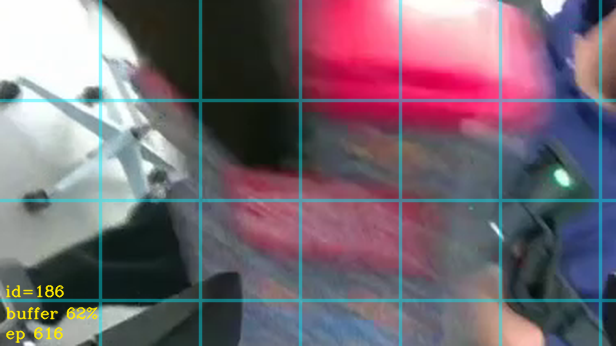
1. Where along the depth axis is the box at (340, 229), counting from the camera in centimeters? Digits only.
10.0
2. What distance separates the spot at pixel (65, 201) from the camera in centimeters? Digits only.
176.4
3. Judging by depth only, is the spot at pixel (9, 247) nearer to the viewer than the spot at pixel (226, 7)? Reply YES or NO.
NO.
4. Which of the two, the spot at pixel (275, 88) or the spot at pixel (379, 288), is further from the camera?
spot at pixel (379, 288)
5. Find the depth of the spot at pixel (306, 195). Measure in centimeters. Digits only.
9.6
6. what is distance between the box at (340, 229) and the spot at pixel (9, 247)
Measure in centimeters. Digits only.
162.4
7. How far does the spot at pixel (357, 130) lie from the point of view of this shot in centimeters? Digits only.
8.8
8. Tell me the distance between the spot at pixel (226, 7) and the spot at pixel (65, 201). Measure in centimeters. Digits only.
185.3
